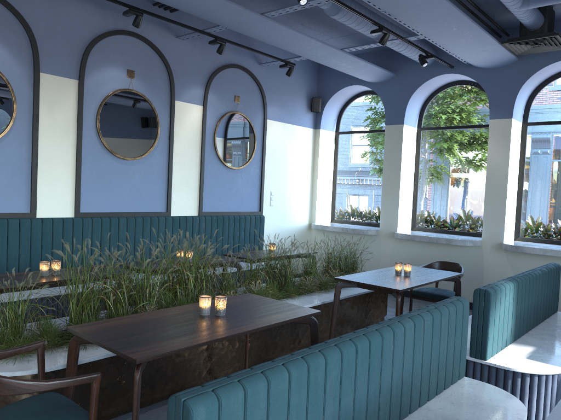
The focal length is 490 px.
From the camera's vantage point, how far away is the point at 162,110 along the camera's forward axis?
20.5ft

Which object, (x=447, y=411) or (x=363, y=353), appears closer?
(x=363, y=353)

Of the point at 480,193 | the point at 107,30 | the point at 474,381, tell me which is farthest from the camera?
the point at 480,193

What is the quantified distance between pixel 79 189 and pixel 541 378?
4781 mm

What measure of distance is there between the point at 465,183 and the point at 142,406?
19.1 feet

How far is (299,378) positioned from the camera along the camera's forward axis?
176 cm

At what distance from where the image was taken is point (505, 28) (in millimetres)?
6590

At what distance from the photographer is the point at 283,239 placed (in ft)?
27.0

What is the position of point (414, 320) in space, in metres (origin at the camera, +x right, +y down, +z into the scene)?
(0.68, 0.57, 2.48)

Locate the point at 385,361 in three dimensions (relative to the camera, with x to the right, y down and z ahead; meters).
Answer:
(0.49, 0.70, 2.25)

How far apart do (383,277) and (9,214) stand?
3.82 meters

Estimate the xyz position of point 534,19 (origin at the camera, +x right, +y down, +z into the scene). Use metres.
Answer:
(2.84, -2.13, 5.42)

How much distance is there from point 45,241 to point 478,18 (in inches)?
223

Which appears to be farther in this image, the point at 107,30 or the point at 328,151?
the point at 328,151

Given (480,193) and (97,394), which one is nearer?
(97,394)

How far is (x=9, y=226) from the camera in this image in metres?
4.89

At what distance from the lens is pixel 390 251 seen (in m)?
7.73

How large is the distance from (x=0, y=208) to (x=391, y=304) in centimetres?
505

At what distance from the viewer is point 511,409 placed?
2621mm

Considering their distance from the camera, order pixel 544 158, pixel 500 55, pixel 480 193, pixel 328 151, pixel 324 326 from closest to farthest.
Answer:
pixel 324 326 < pixel 500 55 < pixel 544 158 < pixel 480 193 < pixel 328 151

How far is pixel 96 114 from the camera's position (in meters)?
5.59

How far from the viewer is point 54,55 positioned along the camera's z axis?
17.0ft

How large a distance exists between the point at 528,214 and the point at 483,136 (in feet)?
4.34
